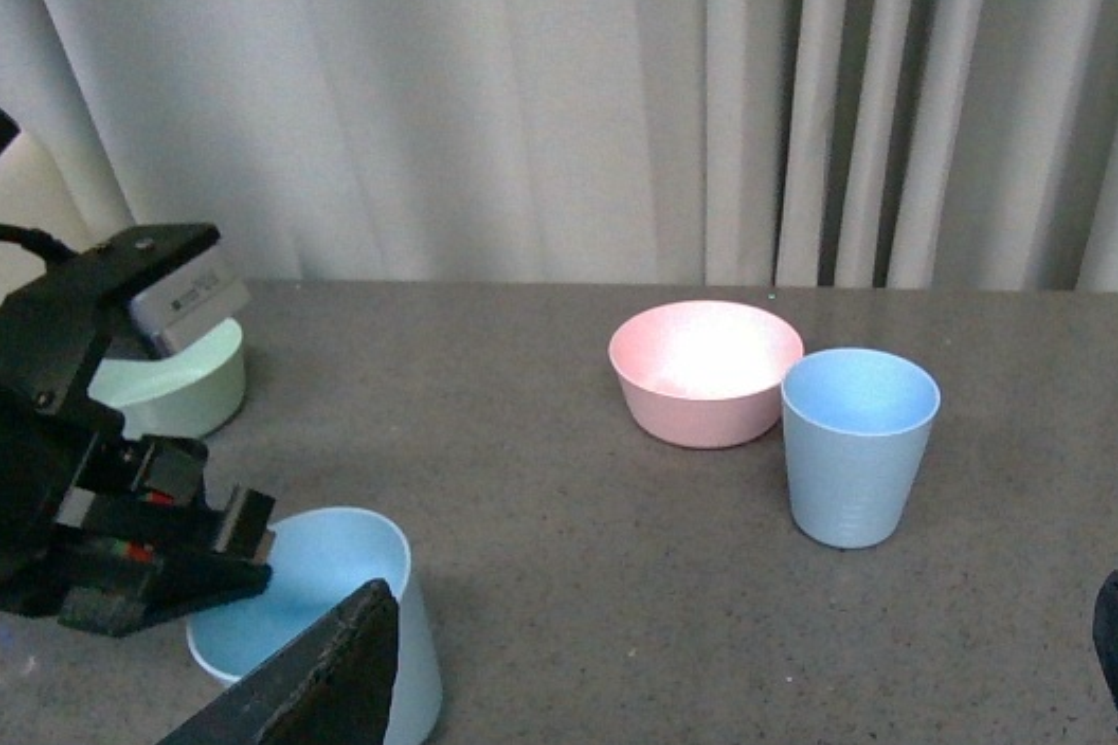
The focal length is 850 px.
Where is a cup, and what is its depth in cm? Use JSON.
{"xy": [858, 409], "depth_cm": 45.4}
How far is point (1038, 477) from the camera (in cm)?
48.9
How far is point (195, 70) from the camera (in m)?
0.65
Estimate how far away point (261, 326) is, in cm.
66.4
